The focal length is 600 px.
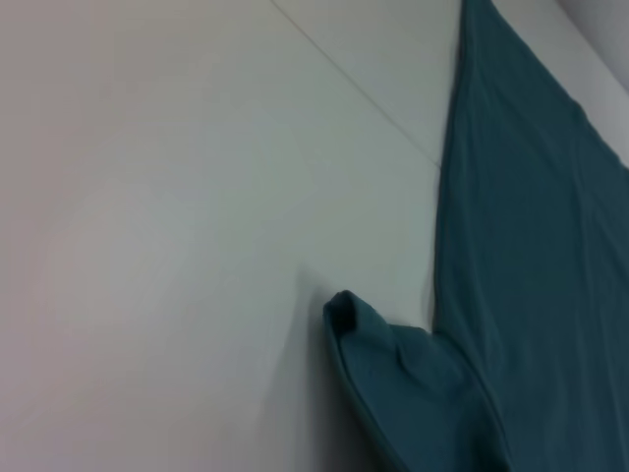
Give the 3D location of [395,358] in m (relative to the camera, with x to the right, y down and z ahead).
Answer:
(0.036, 0.049, 0.248)

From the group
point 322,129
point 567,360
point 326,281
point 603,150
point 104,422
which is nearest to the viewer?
point 104,422

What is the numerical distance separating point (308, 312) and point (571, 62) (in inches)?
24.67

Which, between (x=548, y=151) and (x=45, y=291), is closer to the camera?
(x=45, y=291)

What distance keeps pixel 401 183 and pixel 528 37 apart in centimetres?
39.4

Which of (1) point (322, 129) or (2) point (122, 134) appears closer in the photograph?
(2) point (122, 134)

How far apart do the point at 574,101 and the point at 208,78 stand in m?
0.500

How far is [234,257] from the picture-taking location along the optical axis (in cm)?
21.6

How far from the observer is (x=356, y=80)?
0.340 meters

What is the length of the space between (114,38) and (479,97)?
12.01 inches

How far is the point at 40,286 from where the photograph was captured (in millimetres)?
163

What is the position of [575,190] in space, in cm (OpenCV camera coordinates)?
(22.7, -4.3, 51.5)

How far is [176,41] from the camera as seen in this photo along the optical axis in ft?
0.806

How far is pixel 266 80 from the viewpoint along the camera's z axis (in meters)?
0.278

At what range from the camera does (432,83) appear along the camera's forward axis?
41.4cm

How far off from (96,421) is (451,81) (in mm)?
363

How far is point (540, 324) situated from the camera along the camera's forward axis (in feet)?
1.178

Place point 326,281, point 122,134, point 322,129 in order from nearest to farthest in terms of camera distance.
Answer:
point 122,134, point 326,281, point 322,129

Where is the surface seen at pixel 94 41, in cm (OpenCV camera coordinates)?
(-7.6, -7.1, 21.5)

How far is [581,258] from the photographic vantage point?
456 mm

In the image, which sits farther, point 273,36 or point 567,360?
point 567,360

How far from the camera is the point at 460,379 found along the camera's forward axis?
0.274m

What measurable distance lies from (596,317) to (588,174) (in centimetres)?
18.2
